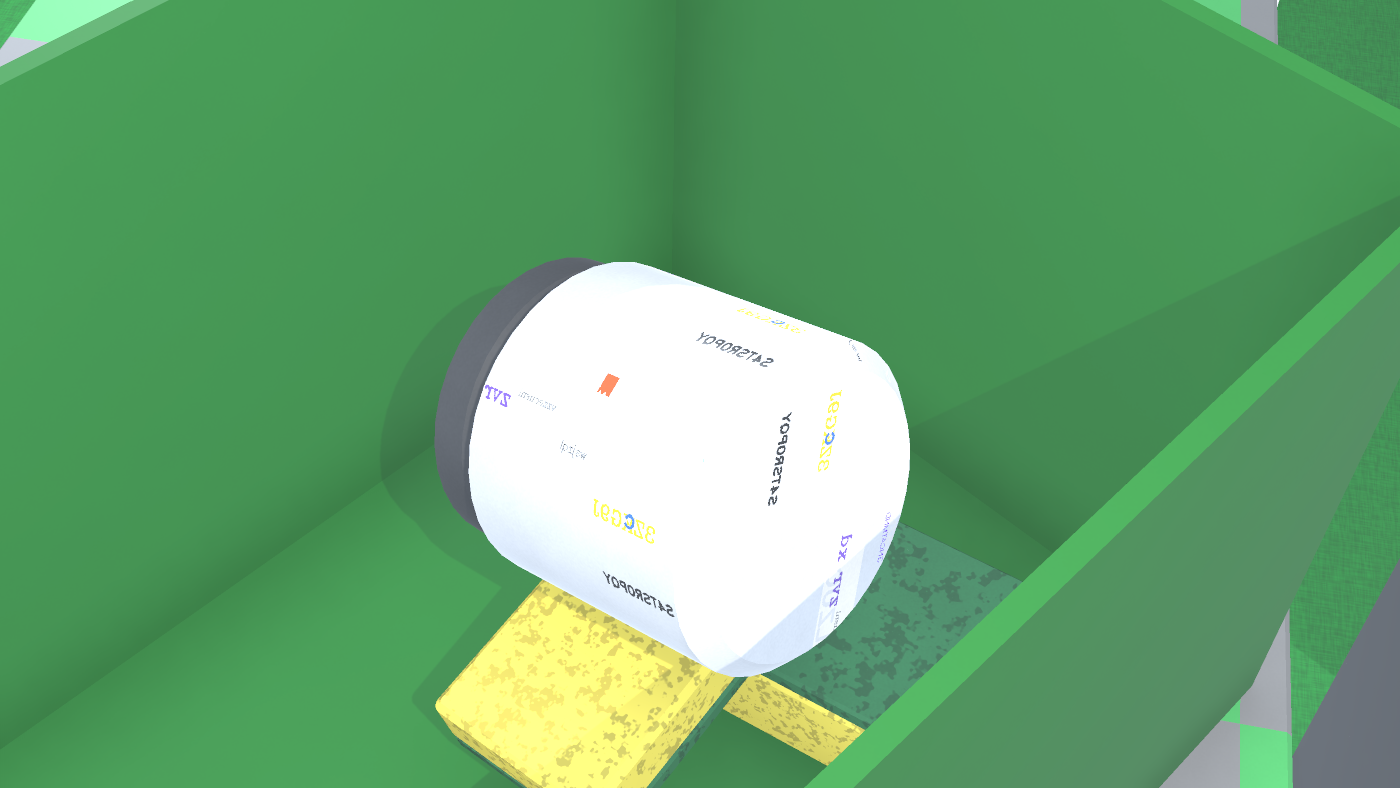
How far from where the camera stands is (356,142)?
19.93 inches

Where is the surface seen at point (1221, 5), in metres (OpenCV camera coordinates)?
(0.232, -0.173, 0.799)

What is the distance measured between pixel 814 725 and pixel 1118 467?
0.399 ft

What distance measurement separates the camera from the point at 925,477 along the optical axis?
0.616 metres

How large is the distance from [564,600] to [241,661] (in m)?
0.119

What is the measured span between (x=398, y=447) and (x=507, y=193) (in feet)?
0.320

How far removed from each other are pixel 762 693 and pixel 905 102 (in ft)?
0.589

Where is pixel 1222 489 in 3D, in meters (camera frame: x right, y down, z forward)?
(0.110, 0.020, 0.376)

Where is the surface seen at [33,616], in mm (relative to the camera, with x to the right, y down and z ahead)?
(-192, 64, 518)

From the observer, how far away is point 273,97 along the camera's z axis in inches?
18.62

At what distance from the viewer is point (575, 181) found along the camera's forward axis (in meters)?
0.595

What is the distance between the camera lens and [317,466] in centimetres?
57.8

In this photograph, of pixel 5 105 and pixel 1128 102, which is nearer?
pixel 5 105

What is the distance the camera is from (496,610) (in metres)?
0.577

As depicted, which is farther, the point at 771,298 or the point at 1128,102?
the point at 771,298

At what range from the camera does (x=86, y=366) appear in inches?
18.80

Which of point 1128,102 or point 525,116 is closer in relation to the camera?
point 1128,102

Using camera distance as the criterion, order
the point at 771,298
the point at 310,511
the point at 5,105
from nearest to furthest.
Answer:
1. the point at 5,105
2. the point at 310,511
3. the point at 771,298

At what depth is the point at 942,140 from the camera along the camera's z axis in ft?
1.719

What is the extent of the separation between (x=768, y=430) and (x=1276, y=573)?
159 mm

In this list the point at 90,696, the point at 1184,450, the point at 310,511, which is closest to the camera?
the point at 1184,450

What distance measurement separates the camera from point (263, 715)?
550mm

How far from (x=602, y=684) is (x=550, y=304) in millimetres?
109
